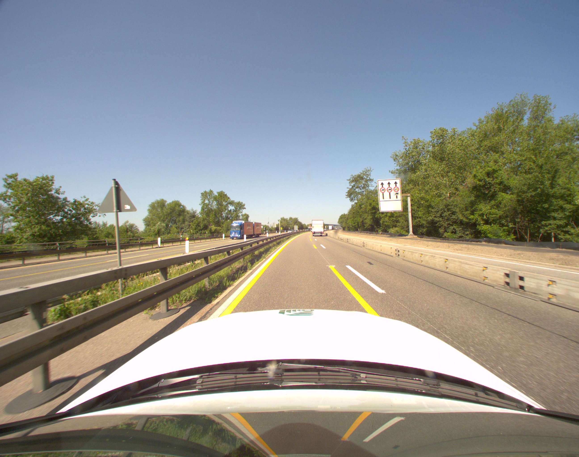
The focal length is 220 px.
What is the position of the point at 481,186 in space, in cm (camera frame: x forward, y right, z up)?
(1725, 1493, 321)

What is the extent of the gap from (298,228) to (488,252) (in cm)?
6720

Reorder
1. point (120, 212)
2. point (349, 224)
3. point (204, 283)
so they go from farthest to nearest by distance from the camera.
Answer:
point (349, 224) → point (204, 283) → point (120, 212)

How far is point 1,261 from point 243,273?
644 inches

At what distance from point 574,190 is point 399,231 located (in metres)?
24.1

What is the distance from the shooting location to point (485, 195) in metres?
17.8

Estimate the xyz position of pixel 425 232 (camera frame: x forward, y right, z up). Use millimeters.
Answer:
(28176, 17211, -719)

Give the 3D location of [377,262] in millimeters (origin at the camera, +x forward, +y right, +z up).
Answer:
(9891, 3833, -1569)

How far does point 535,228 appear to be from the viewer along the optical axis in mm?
15927

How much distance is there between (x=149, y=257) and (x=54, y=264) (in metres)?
5.39

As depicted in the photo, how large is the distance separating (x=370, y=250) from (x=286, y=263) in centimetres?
783

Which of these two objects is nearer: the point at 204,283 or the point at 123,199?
the point at 123,199

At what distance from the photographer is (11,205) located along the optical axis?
64.7ft

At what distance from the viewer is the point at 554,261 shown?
8444 mm

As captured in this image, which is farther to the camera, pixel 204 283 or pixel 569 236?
pixel 569 236

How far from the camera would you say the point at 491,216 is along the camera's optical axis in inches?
662

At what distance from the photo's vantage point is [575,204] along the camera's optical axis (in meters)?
13.0

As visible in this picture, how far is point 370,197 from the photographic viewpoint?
2036 inches

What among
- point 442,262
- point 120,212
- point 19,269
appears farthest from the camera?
point 19,269

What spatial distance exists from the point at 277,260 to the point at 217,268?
17.1 ft

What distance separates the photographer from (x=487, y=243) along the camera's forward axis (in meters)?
15.8

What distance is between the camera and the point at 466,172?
27.8 m
